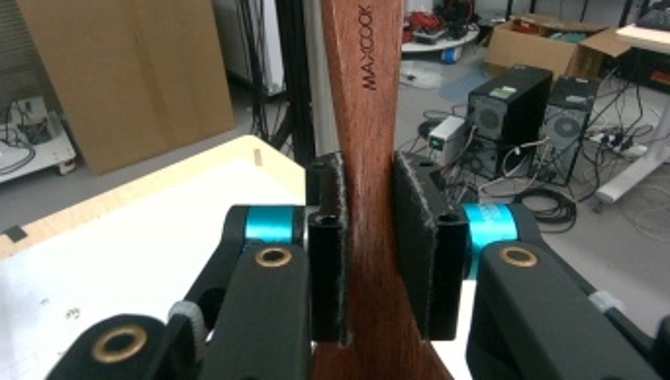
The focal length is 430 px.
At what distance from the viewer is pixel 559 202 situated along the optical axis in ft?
5.34

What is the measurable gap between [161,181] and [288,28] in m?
0.90

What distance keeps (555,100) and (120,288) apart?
1568 millimetres

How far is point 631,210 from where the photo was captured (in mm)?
1574

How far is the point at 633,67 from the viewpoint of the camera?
237.7 cm

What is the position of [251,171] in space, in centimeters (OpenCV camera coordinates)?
(-14.9, -3.3, 75.6)

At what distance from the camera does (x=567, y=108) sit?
1543 millimetres

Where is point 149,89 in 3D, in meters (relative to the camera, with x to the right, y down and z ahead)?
(-0.875, -0.477, 1.971)

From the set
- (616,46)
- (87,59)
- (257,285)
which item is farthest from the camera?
(616,46)

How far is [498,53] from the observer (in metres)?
2.57

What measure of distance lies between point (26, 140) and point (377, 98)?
256.4cm

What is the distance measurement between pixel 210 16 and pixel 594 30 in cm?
207.6

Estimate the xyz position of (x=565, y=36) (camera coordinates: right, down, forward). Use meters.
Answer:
(1.276, -0.854, 2.347)

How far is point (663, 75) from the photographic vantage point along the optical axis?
2298mm

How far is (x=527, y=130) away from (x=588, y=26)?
1.20 meters

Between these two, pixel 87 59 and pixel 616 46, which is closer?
pixel 87 59

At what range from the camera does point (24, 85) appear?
91.02 inches

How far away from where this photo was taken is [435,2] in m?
3.21

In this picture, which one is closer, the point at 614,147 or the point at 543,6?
the point at 614,147

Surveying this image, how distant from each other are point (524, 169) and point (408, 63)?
4.562 feet

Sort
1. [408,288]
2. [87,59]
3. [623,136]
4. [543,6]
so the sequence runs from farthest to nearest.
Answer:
[543,6]
[623,136]
[87,59]
[408,288]

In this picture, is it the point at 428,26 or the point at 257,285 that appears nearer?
the point at 257,285

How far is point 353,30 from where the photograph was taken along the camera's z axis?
0.320ft
